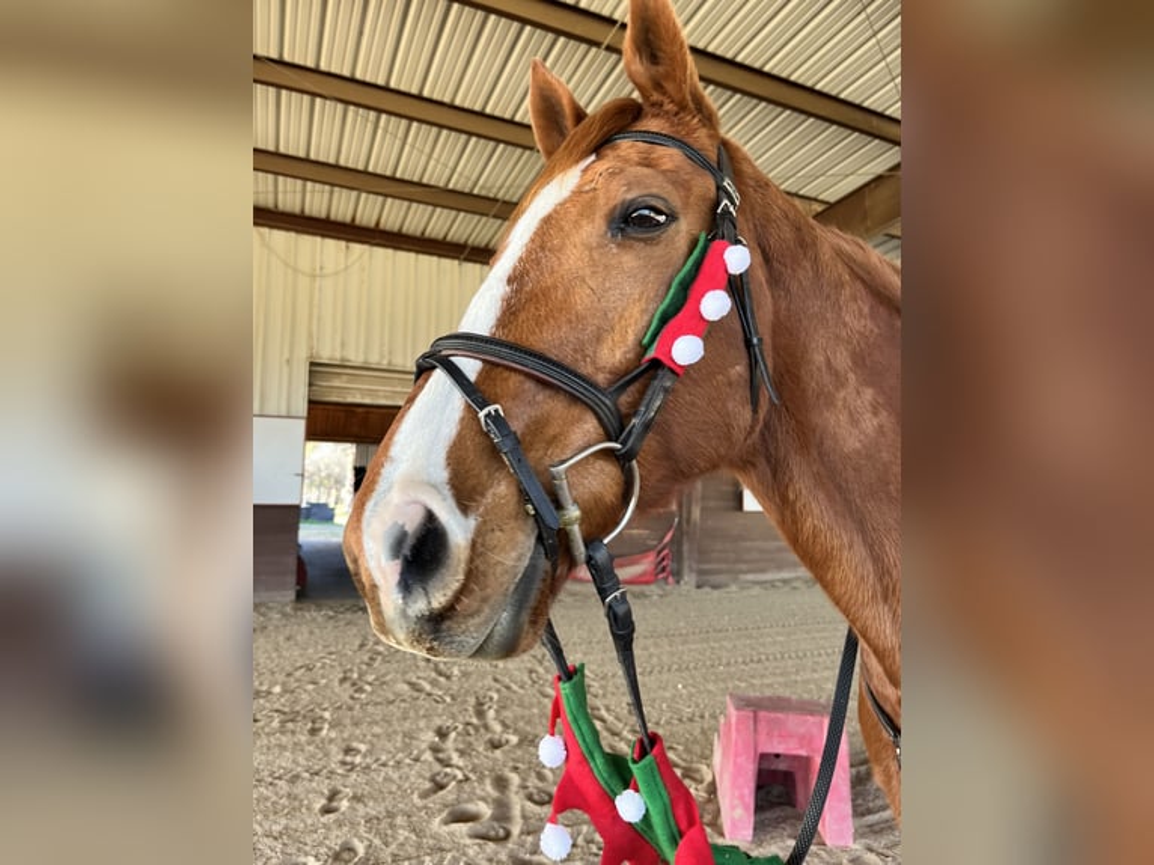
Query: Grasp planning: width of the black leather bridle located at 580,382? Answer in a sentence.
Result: The estimated width of the black leather bridle located at 580,382 is 21.7 cm.
